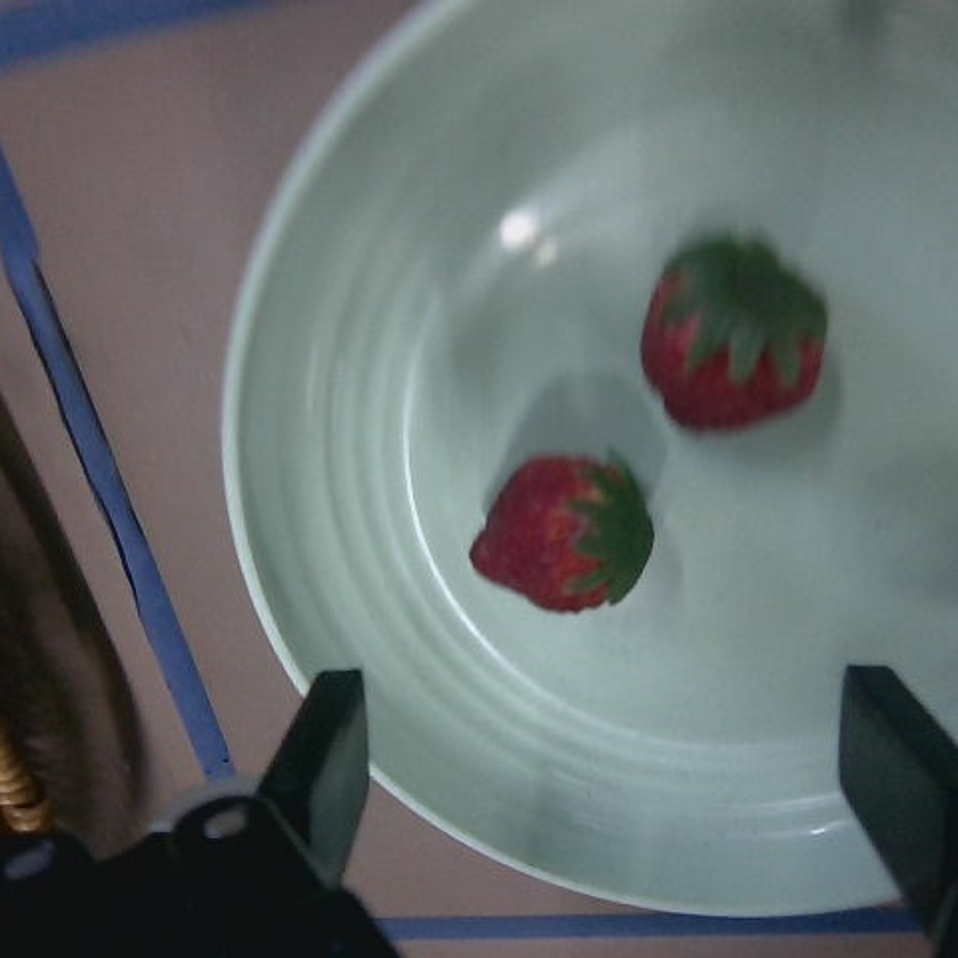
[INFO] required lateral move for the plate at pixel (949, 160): Right
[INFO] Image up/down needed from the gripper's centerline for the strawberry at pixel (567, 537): Up
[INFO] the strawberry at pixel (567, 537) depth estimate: 7.0 in
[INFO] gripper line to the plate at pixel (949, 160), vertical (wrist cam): 3.5 in up
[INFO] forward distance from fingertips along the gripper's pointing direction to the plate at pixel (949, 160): 0.6 in
